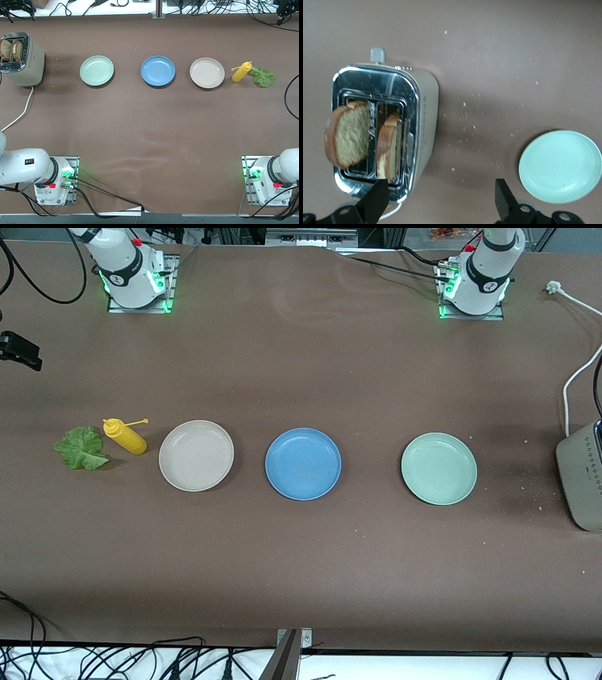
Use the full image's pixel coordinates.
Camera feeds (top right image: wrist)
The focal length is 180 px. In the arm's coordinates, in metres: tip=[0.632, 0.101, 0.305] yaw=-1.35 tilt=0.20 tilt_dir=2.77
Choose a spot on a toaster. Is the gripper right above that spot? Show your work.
Toaster: pixel (410, 102)
Spot straight below the gripper: (463, 107)
Gap right in the picture ≈ -0.071 m
Gap up in the picture ≈ 0.048 m
Picture right, in the arm's axes = (cos(yaw), sin(yaw)) = (cos(-1.35), sin(-1.35)) = (0.219, -0.976)
Picture up, in the arm's axes = (-sin(yaw), cos(yaw)) = (0.976, 0.219)
Move = gap right * picture right + gap up * picture up = -0.071 * (0.219, -0.976) + 0.048 * (0.976, 0.219) = (0.031, 0.080) m
New position = tip + move = (0.632, 0.101) + (0.031, 0.080) = (0.663, 0.181) m
Length of the move = sqrt(0.031^2 + 0.080^2) = 0.086 m
Lined up (within 0.02 m)? 0.086 >= 0.02, so no
